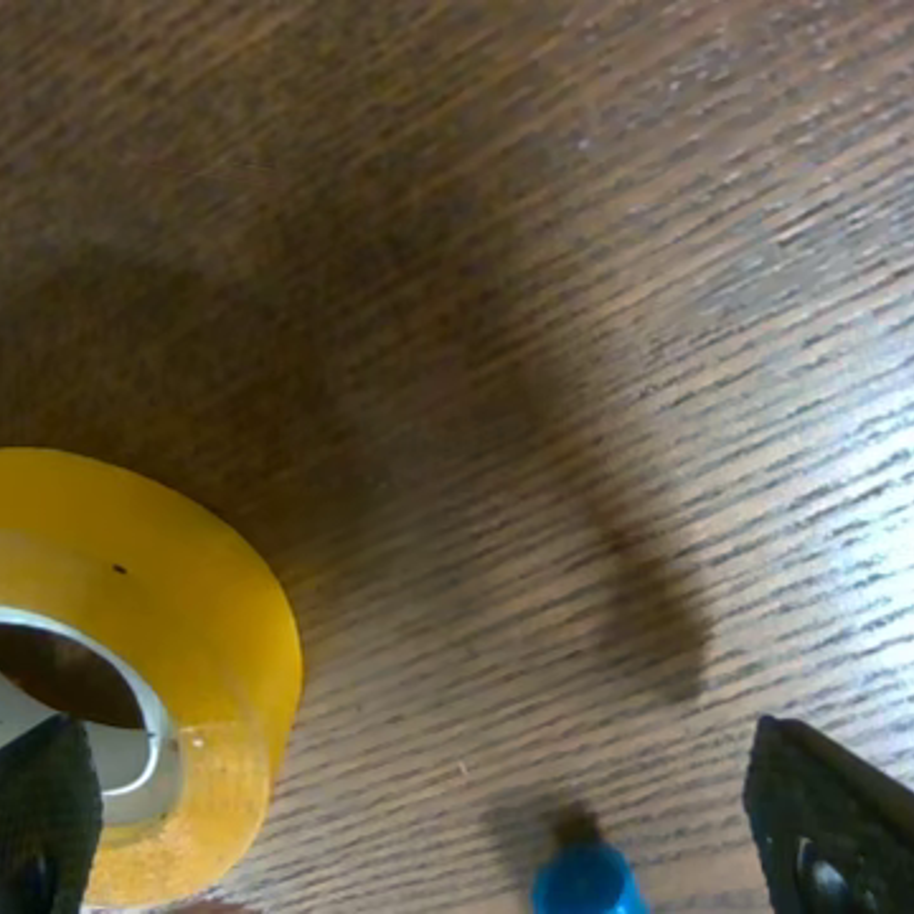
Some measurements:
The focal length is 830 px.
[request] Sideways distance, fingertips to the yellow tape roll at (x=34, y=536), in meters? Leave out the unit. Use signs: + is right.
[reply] -0.039
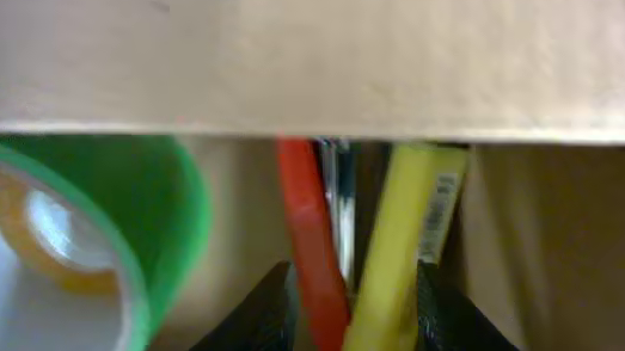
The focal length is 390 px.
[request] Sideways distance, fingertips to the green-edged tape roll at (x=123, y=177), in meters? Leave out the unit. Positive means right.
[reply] -0.068
